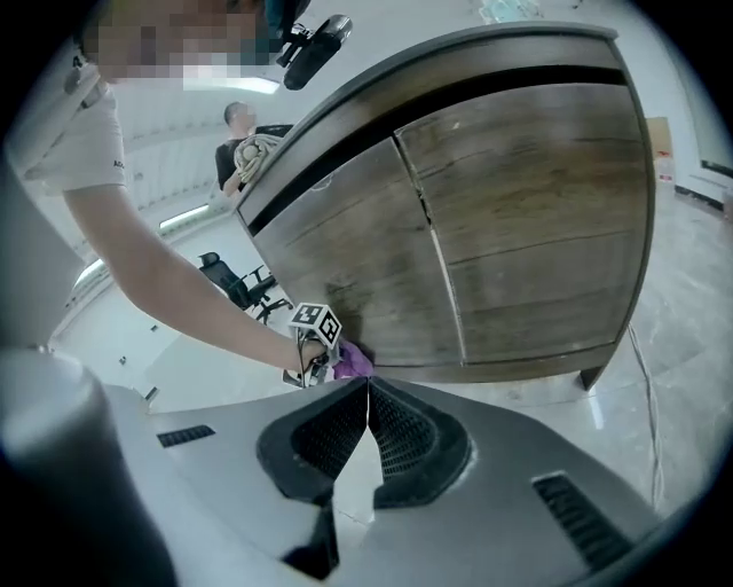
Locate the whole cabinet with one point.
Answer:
[594,81]

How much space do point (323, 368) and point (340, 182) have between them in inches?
13.41

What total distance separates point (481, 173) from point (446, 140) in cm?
5.8

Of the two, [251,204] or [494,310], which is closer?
[494,310]

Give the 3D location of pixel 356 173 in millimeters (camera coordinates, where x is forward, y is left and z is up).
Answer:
(217, 16, 168)

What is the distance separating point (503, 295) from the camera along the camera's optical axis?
234mm

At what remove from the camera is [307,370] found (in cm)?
31.0

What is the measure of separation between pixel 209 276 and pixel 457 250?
2304 millimetres

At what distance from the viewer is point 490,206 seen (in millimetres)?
179

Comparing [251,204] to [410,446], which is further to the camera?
[251,204]

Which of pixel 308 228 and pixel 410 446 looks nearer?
pixel 410 446

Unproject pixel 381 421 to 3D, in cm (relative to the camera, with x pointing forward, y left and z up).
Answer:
(8.9, -0.8, -7.7)

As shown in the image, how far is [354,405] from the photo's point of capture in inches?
3.55

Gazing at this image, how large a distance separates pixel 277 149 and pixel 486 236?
13.70 inches

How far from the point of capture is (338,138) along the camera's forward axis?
19.0 cm

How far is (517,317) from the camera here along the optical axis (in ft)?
0.789

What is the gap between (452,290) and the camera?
26.6 centimetres

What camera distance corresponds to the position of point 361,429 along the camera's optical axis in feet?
0.311
